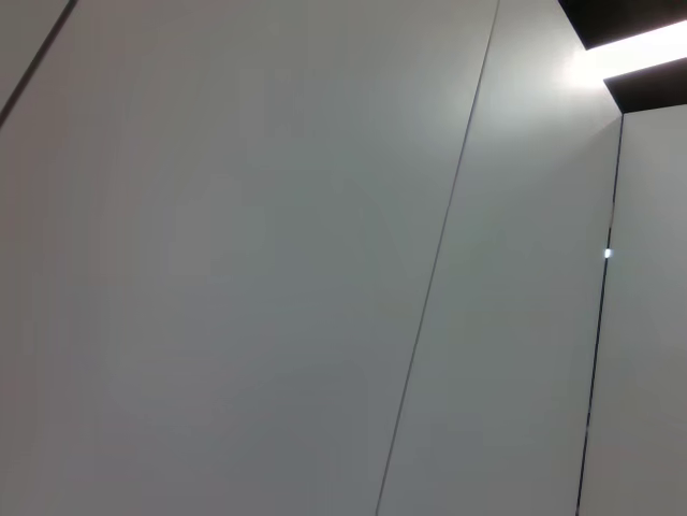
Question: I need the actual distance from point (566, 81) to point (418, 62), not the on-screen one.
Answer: 0.372 m

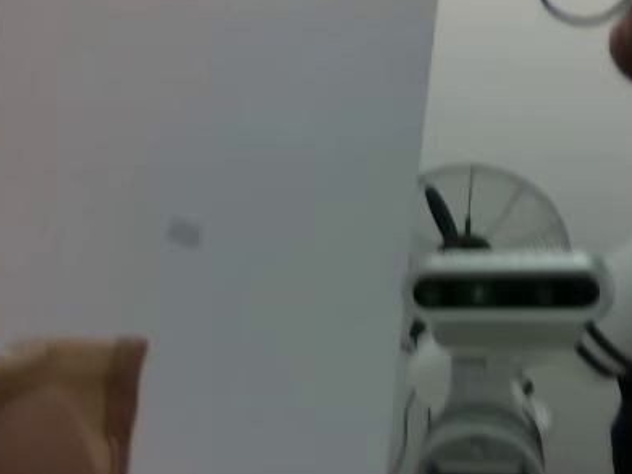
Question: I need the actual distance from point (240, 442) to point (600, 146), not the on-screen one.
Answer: 1.811 m

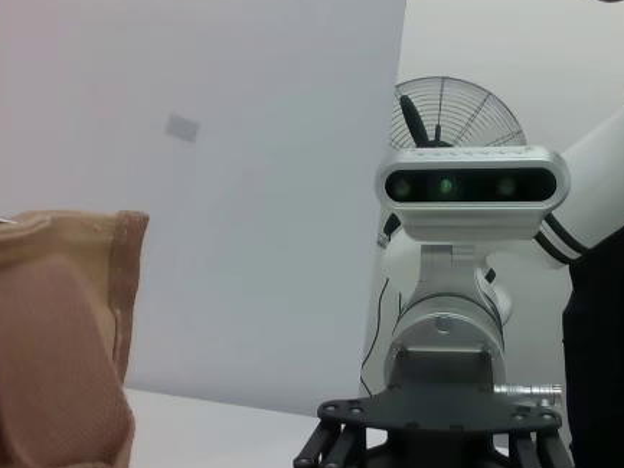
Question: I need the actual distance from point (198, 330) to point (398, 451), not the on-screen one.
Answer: 0.515 m

